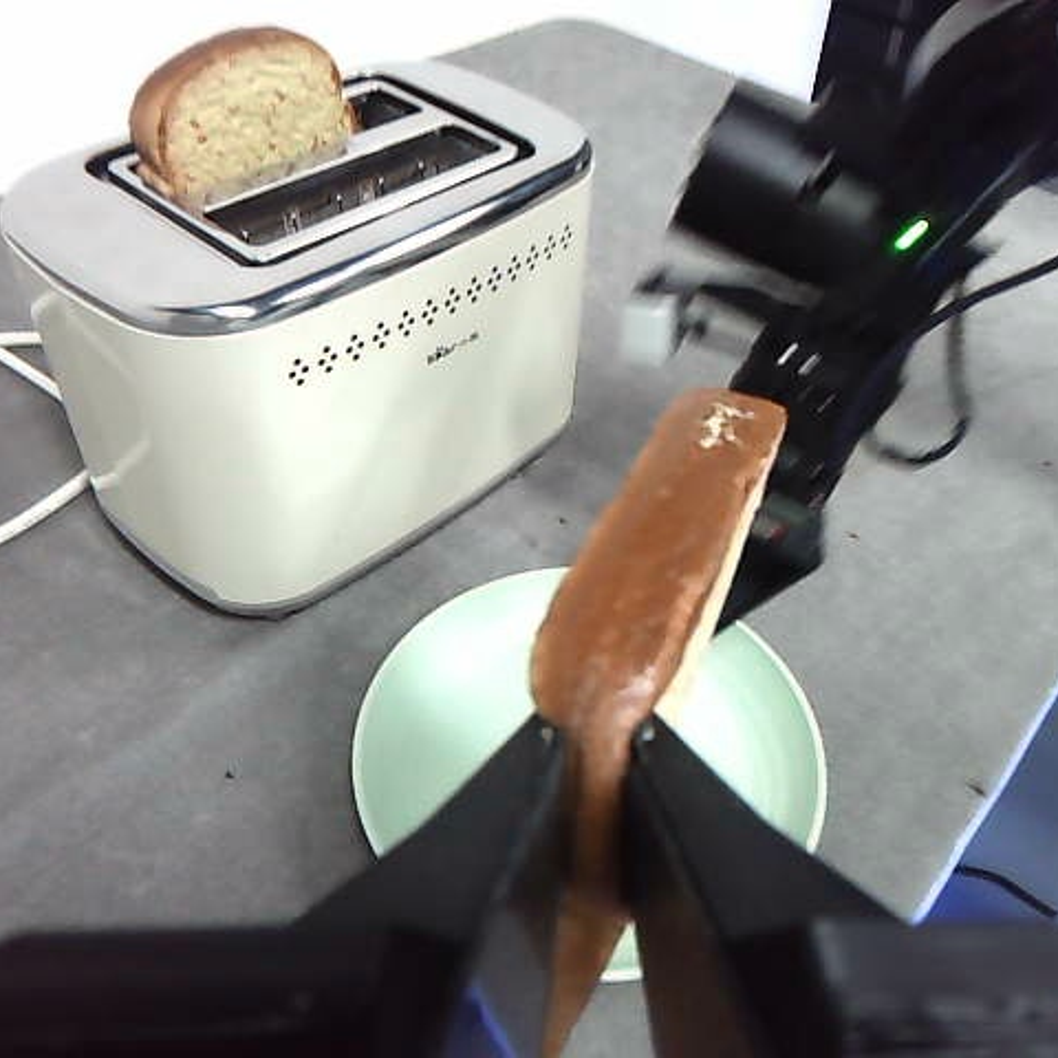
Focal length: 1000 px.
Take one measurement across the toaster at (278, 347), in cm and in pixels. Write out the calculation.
Actual size ≈ 25.2 cm
Endpoints: (71, 421), (584, 239)
Size in pixels = √((584 - 71)² + (421 - 239)²) = 544 px
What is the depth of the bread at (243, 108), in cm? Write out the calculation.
Actual size ≈ 9.6 cm
Endpoints: (140, 151), (336, 71)
Size in pixels = √((336 - 140)² + (151 - 71)²) = 212 px
Distance = focal length × actual size / size in pixels = 1000 × 9.6 / 212 = 45.3 cm
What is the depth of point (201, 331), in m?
0.360
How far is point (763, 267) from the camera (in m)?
0.371
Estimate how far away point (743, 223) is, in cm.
35.9
